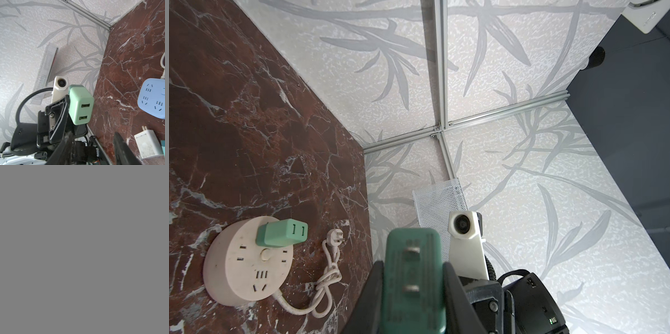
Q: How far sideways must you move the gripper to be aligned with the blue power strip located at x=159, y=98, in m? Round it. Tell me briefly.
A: Probably 0.19m right.
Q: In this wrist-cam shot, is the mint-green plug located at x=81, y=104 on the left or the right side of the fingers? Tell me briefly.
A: Left, no doubt.
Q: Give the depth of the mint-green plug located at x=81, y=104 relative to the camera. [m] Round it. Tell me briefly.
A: Around 0.12m.
